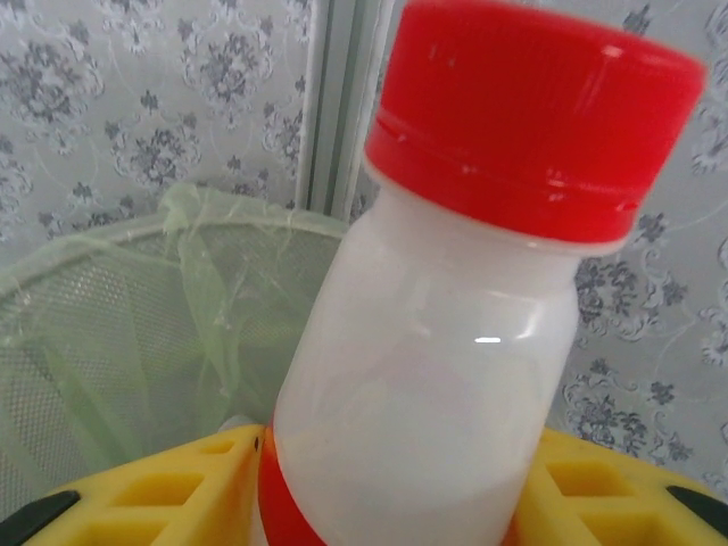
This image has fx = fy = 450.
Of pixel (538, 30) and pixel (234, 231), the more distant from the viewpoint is pixel (234, 231).
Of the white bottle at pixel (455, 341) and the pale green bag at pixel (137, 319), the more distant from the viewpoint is the pale green bag.
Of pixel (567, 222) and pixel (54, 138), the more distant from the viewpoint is pixel (54, 138).
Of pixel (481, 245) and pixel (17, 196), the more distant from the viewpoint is pixel (17, 196).
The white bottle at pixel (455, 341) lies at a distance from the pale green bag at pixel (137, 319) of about 22.3 centimetres.
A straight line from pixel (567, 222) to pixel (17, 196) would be 36.9 centimetres long.
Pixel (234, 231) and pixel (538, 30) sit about 20.3 centimetres from each other.
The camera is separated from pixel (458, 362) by 6.1 centimetres.
